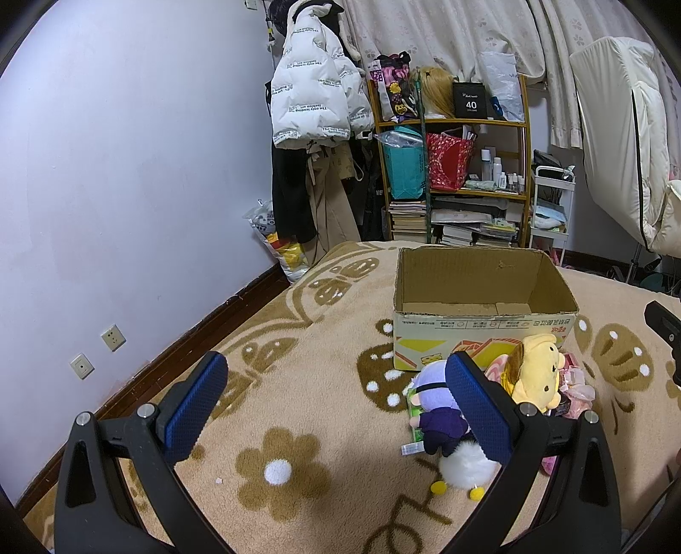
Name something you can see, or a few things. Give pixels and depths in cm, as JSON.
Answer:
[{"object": "purple doll", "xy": [432, 405], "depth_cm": 22.7}, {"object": "white fluffy plush", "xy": [462, 469], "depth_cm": 17.9}, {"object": "yellow dog plush", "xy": [534, 369], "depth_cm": 20.1}]

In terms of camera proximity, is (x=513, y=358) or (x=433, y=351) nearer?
(x=513, y=358)

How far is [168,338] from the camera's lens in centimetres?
99.5

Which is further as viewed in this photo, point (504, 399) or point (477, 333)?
point (477, 333)

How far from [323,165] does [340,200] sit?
0.188m

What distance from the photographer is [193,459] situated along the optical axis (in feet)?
0.795

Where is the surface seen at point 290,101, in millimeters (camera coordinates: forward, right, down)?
(779, -168, -634)

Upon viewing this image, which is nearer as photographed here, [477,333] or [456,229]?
[477,333]

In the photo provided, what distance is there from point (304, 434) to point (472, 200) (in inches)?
45.59

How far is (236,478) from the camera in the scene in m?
0.224

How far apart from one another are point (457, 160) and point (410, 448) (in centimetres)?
109.1

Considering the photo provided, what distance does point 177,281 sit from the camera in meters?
1.001

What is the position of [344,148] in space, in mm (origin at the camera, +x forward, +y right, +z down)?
(1127, 36, -608)

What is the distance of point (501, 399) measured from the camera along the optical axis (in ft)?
0.219

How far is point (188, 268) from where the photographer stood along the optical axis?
103.8 cm

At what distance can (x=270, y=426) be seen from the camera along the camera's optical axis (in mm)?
288

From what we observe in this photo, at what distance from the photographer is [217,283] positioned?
1.180m

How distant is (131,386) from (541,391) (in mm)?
1318
